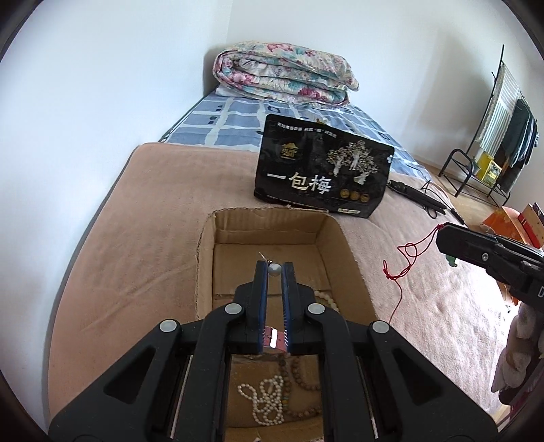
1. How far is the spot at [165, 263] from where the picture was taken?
About 24.7 cm.
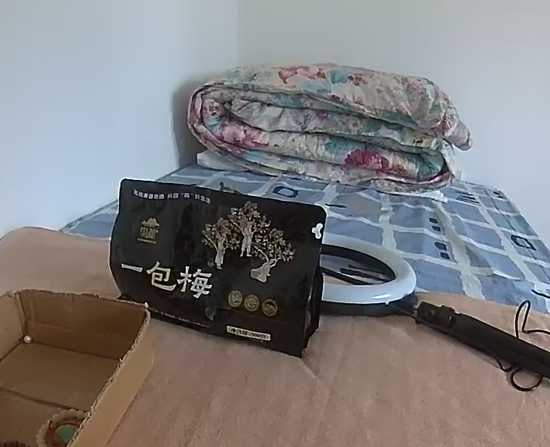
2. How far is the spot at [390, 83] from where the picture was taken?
About 109.2 cm.
